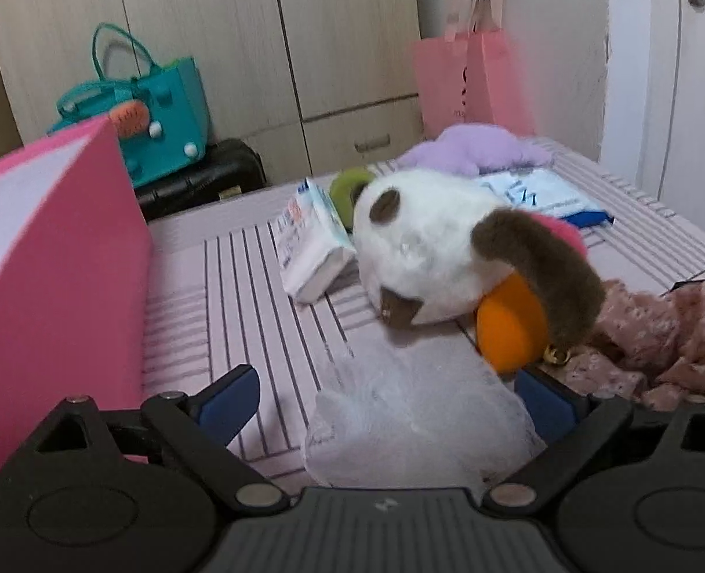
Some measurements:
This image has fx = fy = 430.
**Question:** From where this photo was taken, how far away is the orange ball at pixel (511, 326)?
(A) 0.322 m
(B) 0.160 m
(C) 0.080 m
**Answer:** (B)

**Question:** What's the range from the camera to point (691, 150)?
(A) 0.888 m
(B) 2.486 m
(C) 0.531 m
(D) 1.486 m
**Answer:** (C)

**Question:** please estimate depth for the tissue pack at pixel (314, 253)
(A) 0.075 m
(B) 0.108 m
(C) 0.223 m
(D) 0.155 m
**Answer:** (C)

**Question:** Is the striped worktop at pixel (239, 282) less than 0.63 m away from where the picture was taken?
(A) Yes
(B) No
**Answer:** (A)

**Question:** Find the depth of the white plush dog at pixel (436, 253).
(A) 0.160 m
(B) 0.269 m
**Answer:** (A)

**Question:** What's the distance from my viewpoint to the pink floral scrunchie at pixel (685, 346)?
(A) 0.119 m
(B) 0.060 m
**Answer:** (A)

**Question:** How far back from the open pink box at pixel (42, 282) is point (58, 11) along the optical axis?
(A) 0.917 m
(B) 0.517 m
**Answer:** (B)

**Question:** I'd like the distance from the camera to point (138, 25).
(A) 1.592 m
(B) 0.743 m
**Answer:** (B)

